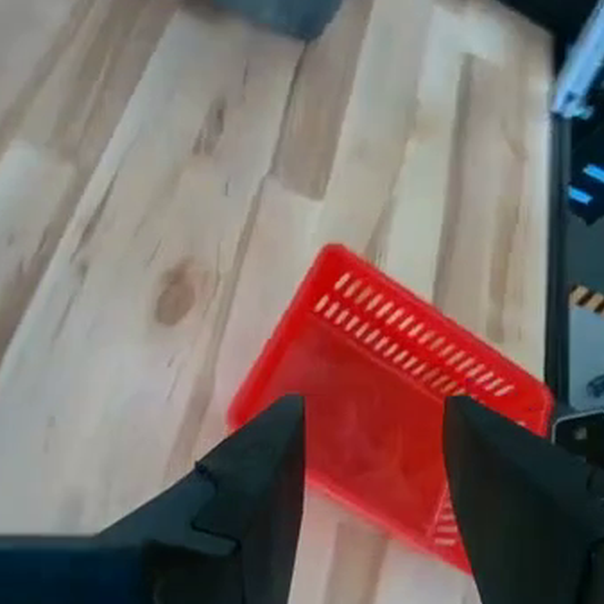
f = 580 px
the red basket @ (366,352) from gripper fingertips = 24.0 cm.
